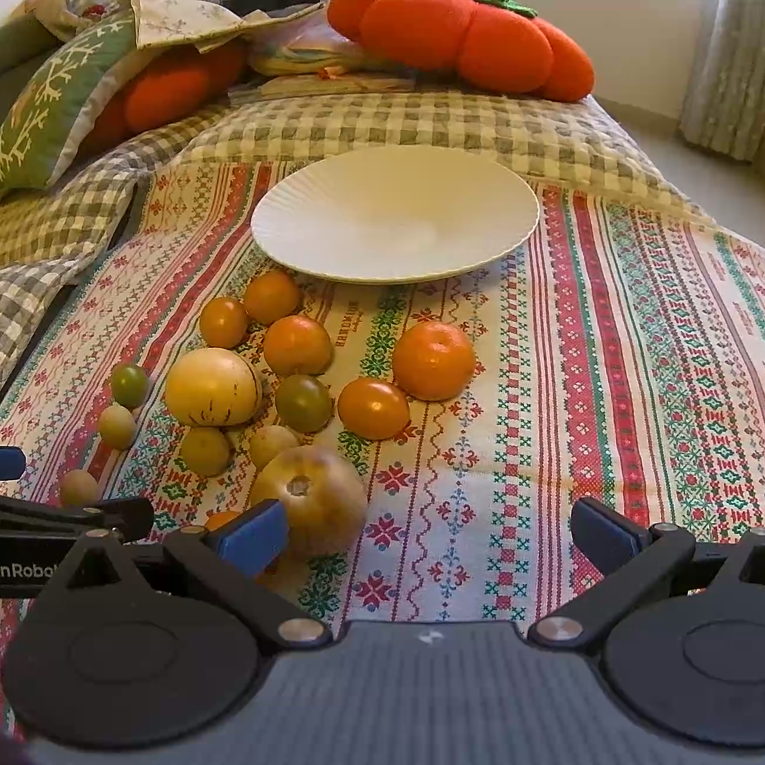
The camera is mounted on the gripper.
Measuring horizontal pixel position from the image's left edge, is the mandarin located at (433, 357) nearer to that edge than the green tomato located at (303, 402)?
no

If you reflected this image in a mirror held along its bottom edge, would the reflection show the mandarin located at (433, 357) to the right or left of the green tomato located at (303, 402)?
right

